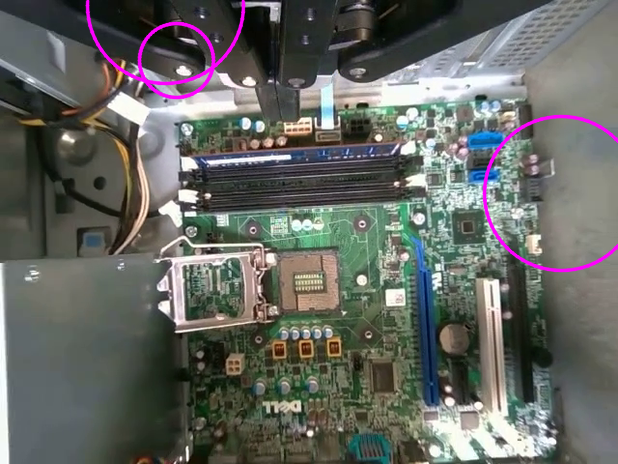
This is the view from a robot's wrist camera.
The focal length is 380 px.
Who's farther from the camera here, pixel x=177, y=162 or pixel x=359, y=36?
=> pixel x=177, y=162
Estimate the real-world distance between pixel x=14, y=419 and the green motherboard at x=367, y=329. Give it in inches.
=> 7.6 inches
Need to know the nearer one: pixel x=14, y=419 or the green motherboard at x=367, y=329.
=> pixel x=14, y=419
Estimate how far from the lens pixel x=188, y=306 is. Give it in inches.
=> 10.2 inches
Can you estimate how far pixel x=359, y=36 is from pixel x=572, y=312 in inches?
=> 8.8 inches
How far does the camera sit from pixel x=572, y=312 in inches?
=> 9.2 inches
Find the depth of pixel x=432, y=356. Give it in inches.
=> 9.8 inches
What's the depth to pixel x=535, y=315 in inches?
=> 10.1 inches
